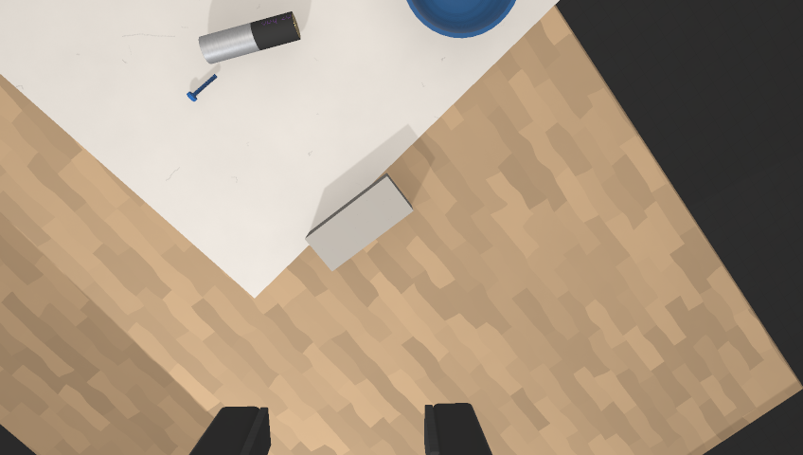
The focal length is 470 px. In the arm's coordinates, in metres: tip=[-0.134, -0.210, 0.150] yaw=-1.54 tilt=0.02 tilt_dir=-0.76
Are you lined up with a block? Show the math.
Block: at (359, 222)
Where the gripper would land: (370, 216)
Gap right in the picture ≈ -0.008 m
Gap up in the picture ≈ -0.005 m
Picture right, in the arm's axes = (cos(yaw), sin(yaw)) = (cos(-1.54), sin(-1.54)) = (0.031, -1.000)
Picture up, in the arm's axes = (-sin(yaw), cos(yaw)) = (1.000, 0.031)
Move = gap right × picture right + gap up × picture up = -0.008 × (0.031, -1.000) + (-0.005) × (1.000, 0.031) = (-0.005, 0.008) m
Goal = tip + move = (-0.134, -0.210) + (-0.005, 0.008) = (-0.139, -0.202) m
Distance to move = √((-0.005)² + 0.008²) = 0.009 m
Lined up (within 0.02 m)? 0.009 < 0.02, so yes
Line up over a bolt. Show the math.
Bolt: at (201, 88)
Where the gripper would land: (370, 216)
Gap right in the picture ≈ -0.118 m
Gap up in the picture ≈ 0.089 m
Picture right, in the arm's axes = (cos(yaw), sin(yaw)) = (cos(-1.54), sin(-1.54)) = (0.031, -1.000)
Picture up, in the arm's axes = (-sin(yaw), cos(yaw)) = (1.000, 0.031)
Move = gap right × picture right + gap up × picture up = -0.118 × (0.031, -1.000) + 0.089 × (1.000, 0.031) = (0.085, 0.121) m
Goal = tip + move = (-0.134, -0.210) + (0.085, 0.121) = (-0.049, -0.089) m
Distance to move = √(0.085² + 0.121²) = 0.148 m
Already lined up (within 0.02 m)? 0.148 ≥ 0.02, so no
